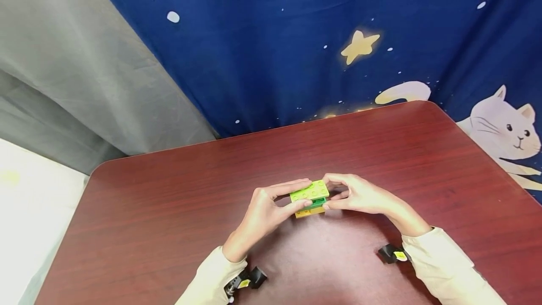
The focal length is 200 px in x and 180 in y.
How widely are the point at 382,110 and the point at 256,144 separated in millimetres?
374

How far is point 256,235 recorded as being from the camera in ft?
0.973

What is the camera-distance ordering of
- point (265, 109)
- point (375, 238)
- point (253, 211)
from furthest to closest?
point (265, 109), point (375, 238), point (253, 211)

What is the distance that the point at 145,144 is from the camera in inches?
22.23

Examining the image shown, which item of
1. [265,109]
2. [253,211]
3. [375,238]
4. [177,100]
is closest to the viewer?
[253,211]

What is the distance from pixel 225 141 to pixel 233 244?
0.353m

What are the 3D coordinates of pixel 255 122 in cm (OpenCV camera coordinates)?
(-5.8, -9.0, 55.3)

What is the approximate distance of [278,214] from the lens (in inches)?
12.15

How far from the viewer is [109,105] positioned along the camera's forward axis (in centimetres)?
44.1

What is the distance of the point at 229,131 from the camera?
567 mm

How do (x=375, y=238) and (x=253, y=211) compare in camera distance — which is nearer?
(x=253, y=211)

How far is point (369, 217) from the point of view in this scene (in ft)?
1.341

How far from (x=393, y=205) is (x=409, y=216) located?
2.7 centimetres

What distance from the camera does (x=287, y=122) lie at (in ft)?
1.899

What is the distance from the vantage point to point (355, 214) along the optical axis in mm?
414

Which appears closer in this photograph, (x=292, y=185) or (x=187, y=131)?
(x=292, y=185)

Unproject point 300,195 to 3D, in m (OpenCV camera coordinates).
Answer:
(0.040, 0.080, 0.333)

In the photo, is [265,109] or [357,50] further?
[265,109]

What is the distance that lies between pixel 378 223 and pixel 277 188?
23.7 centimetres

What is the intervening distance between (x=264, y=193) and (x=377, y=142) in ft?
1.155

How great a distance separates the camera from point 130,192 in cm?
50.8

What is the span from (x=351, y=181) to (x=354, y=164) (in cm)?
14.3

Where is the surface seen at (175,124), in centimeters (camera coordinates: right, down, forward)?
(-24.5, -7.5, 48.9)
